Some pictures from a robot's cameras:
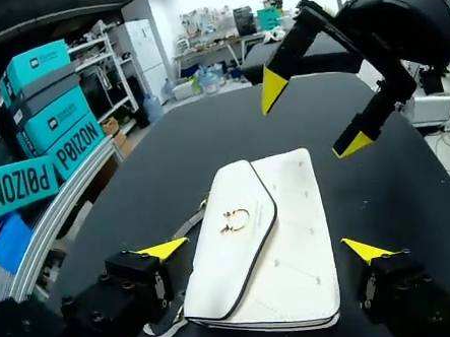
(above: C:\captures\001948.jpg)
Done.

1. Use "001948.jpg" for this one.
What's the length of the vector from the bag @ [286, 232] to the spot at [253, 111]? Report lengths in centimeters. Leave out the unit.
41.7
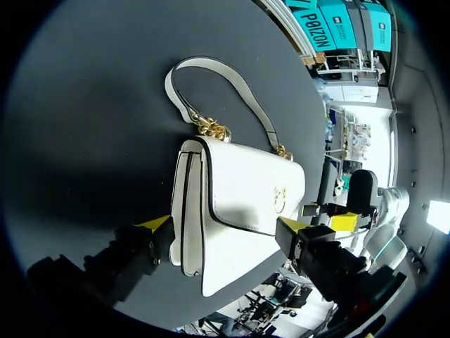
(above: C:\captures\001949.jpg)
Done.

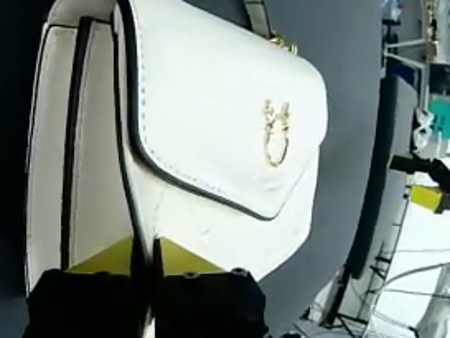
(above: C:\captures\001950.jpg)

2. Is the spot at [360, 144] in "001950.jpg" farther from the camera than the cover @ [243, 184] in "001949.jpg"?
Yes.
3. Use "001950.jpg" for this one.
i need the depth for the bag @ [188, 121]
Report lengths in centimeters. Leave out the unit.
10.7
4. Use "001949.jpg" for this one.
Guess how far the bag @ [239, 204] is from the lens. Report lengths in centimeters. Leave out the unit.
11.4
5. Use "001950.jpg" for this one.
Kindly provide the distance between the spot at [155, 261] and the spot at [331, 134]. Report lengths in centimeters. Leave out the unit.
38.4
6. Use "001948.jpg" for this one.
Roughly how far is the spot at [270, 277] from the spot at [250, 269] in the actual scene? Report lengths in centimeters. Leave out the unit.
1.8
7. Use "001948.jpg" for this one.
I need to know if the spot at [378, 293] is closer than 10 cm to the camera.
Yes.
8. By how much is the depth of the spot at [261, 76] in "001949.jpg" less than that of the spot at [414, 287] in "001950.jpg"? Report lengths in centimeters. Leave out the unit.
364.9
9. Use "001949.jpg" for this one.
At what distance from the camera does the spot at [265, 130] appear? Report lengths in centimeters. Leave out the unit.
22.0
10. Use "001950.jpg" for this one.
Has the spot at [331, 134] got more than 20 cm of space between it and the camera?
Yes.
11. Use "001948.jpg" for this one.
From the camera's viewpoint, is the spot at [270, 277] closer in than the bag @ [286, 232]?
Yes.
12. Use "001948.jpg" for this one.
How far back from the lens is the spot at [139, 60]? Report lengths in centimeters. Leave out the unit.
358.5
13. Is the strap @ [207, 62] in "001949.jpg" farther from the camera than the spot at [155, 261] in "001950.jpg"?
Yes.
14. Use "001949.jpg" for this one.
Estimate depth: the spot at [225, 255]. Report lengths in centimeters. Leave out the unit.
10.8
